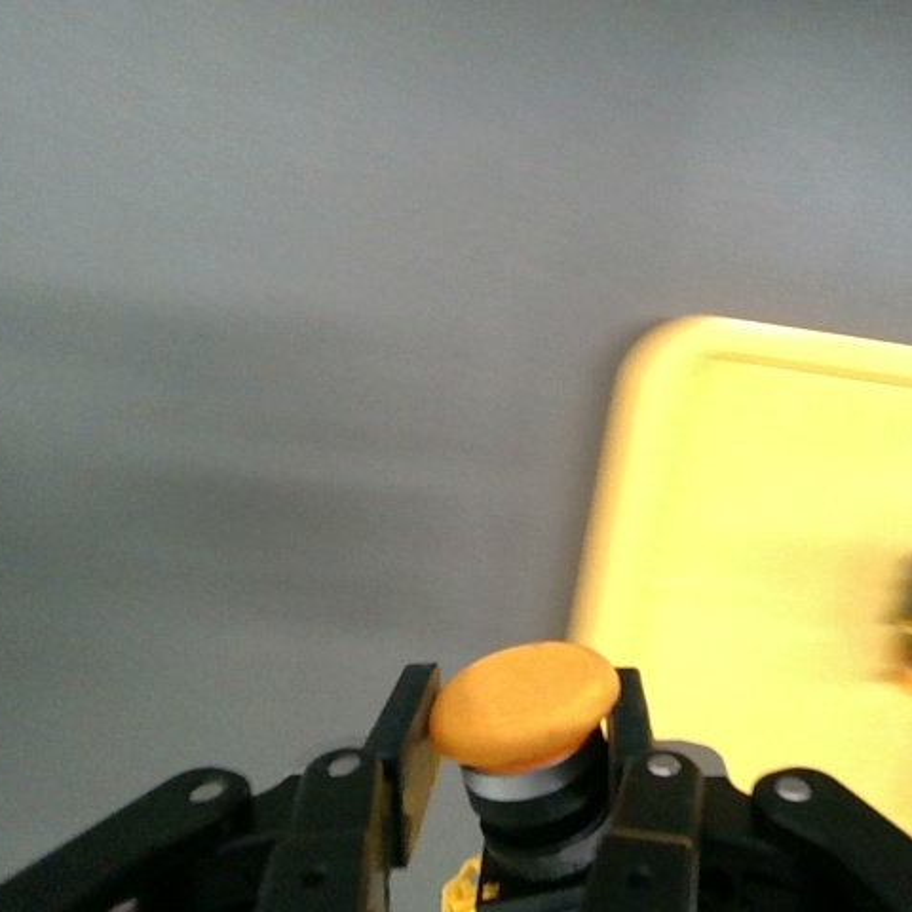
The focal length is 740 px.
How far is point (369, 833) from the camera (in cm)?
9.5
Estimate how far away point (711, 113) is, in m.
0.32
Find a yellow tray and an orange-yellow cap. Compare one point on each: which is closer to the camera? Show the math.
Yellow tray: pixel (783, 464), depth: about 36.9 cm
Orange-yellow cap: pixel (531, 702), depth: about 13.6 cm
Depths: 13.6 < 36.9
Closer: orange-yellow cap
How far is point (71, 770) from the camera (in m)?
0.42
